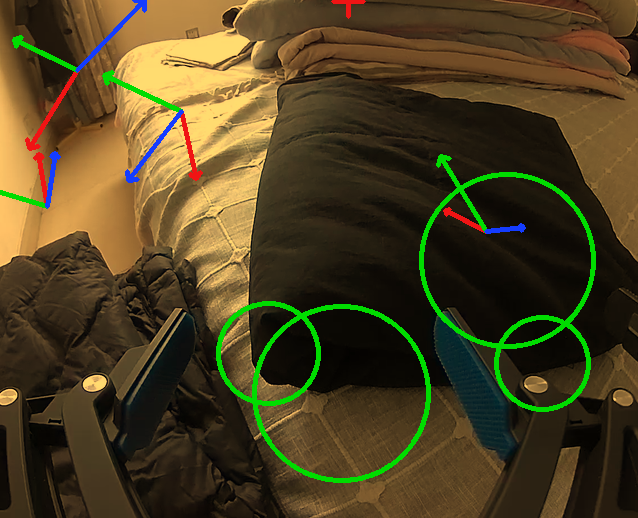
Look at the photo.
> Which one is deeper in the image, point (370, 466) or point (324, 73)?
point (324, 73)
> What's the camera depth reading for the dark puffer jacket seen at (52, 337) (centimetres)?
around 21.8 cm
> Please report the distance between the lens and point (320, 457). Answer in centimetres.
around 20.4 cm
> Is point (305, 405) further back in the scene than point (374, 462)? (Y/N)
Y
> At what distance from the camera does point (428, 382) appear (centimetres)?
around 22.3 cm
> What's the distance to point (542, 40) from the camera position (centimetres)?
around 51.0 cm
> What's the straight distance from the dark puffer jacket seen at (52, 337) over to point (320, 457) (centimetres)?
around 22.9 cm
